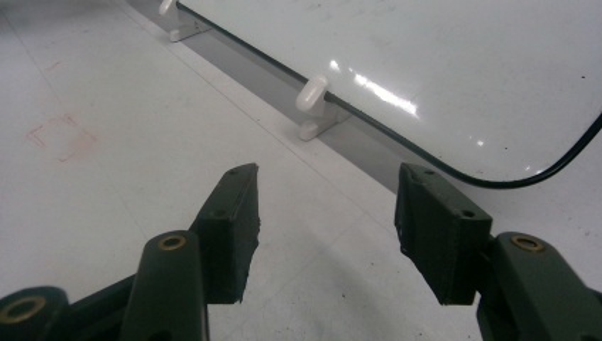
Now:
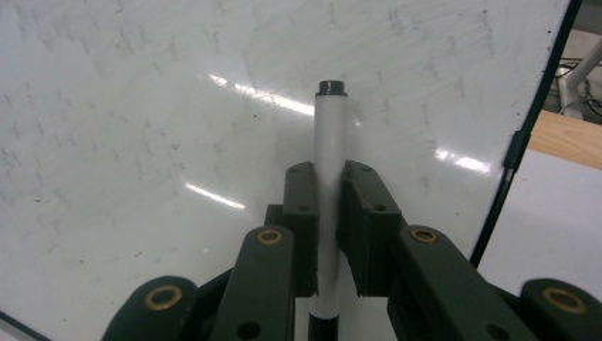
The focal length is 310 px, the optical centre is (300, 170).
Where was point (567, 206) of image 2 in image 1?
out of view
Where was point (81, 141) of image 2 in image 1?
out of view
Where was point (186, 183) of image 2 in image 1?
out of view
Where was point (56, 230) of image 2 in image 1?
out of view
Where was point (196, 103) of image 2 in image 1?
out of view
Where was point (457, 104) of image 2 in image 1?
out of view
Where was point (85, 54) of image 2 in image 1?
out of view
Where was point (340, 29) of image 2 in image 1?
out of view
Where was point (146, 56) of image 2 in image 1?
out of view
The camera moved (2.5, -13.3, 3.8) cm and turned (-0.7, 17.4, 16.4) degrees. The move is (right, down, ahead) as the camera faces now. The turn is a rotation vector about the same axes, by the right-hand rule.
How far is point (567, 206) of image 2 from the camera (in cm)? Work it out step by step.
Match in image 1: out of view, so can't triangulate
Estimated depth: about 23.5 cm
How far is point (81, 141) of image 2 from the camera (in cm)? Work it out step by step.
Match in image 1: out of view, so can't triangulate
Estimated depth: about 13.6 cm
